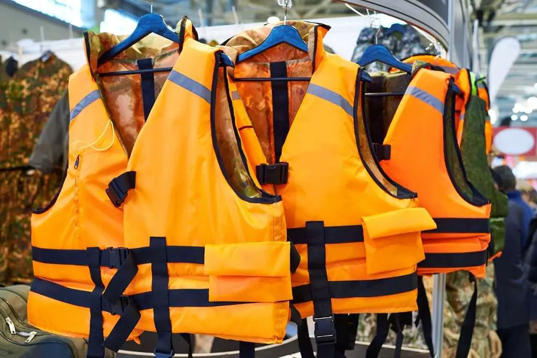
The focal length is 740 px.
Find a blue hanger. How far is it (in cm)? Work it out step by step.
Position in the image: (140, 34)
Edge pixels: (97, 60), (164, 23)
Span in the image = √((164 − 97)² + (60 − 23)²) = 77 px
Real span ≈ 16.5 cm
Depth = focal length × real span / span in the image = 740 × 16.5 / 77 = 158.6 cm
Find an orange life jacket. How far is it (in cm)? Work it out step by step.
Position in the image: (84, 197)
Edge pixels: (63, 334), (119, 39)
Span in the image = √((119 − 63)² + (334 − 39)²) = 300 px
Real span ≈ 63.9 cm
Depth = focal length × real span / span in the image = 740 × 63.9 / 300 = 157.6 cm
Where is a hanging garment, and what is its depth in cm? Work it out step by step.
Position in the image: (440, 175)
Edge pixels: (415, 71), (463, 269)
Span in the image = √((463 − 415)² + (269 − 71)²) = 204 px
Real span ≈ 52.3 cm
Depth = focal length × real span / span in the image = 740 × 52.3 / 204 = 189.7 cm
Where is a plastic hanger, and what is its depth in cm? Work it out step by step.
Position in the image: (276, 41)
Edge pixels: (237, 58), (299, 34)
Span in the image = √((299 − 237)² + (58 − 34)²) = 66 px
Real span ≈ 15.4 cm
Depth = focal length × real span / span in the image = 740 × 15.4 / 66 = 172.7 cm
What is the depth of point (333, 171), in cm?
161.9
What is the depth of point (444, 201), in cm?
188.8
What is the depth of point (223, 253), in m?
1.447
